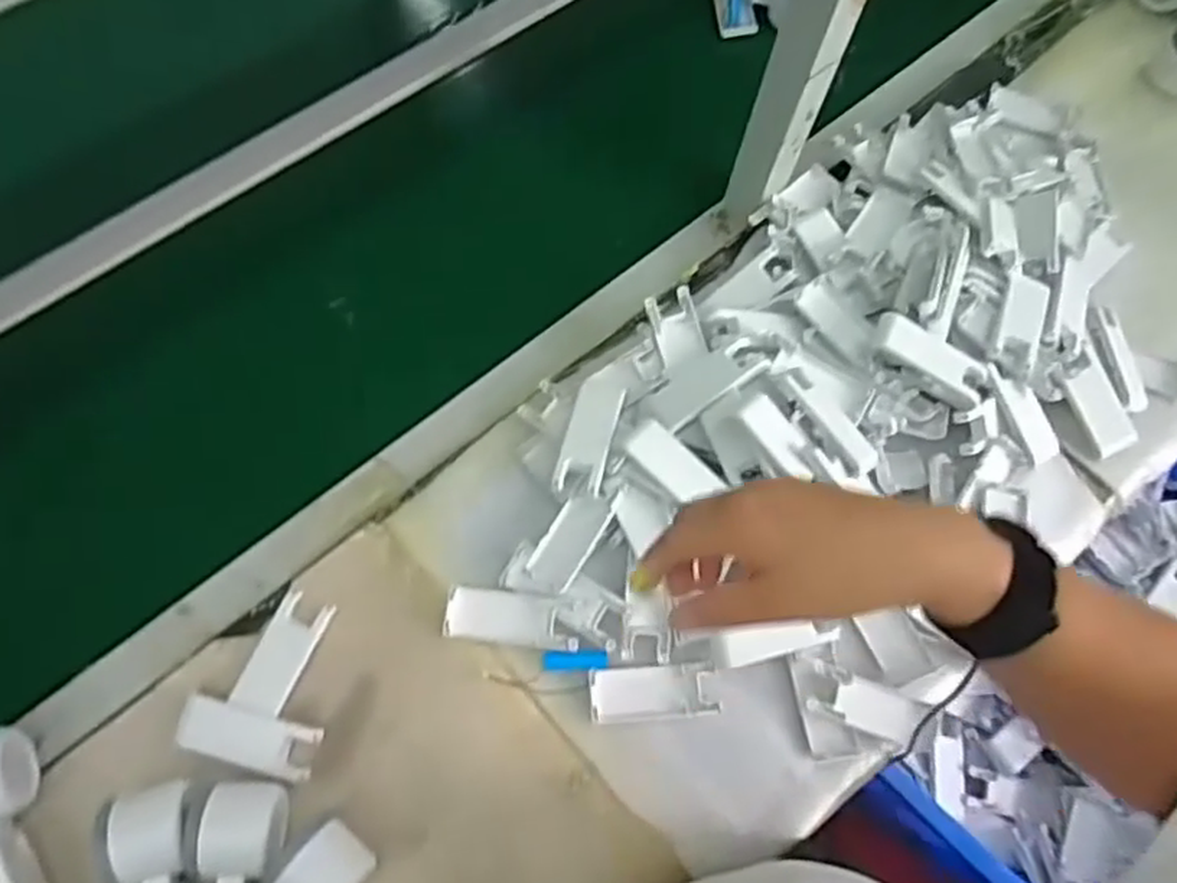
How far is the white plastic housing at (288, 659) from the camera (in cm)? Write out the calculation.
Edges: (302, 591), (239, 706)
Actual span ≈ 10.2 cm
Span in the image = √((302 - 239)² + (706 - 591)²) = 131 px
Focal length ≈ 800 px
Distance = focal length · actual span / span in the image = 800 · 10.2 / 131 = 62.3 cm
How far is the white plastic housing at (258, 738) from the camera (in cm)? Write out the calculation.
Edges: (180, 719), (312, 757)
Actual span ≈ 10.3 cm
Span in the image = √((312 - 180)² + (757 - 719)²) = 137 px
Distance = focal length · actual span / span in the image = 800 · 10.3 / 137 = 60.1 cm
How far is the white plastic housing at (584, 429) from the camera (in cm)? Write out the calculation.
Edges: (595, 377), (561, 493)
Actual span ≈ 10.1 cm
Span in the image = √((595 - 561)² + (493 - 377)²) = 121 px
Distance = focal length · actual span / span in the image = 800 · 10.1 / 121 = 66.8 cm
